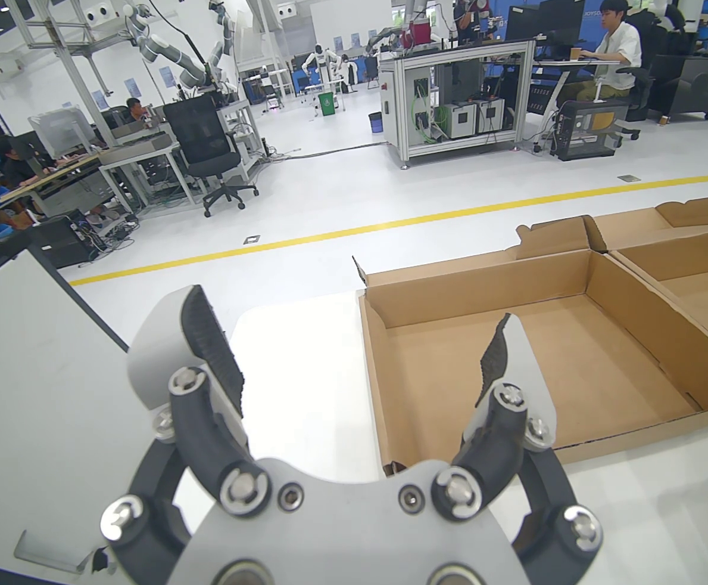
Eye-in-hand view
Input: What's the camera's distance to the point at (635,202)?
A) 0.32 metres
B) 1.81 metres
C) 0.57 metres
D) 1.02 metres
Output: B
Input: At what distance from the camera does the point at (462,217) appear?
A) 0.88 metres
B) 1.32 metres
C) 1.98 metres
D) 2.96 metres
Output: C
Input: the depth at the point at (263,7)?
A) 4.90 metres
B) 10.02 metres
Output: A
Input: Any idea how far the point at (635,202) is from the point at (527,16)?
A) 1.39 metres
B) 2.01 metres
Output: B
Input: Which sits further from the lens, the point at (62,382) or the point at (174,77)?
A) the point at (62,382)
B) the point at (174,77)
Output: B
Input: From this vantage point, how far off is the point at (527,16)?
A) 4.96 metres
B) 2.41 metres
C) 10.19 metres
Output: B
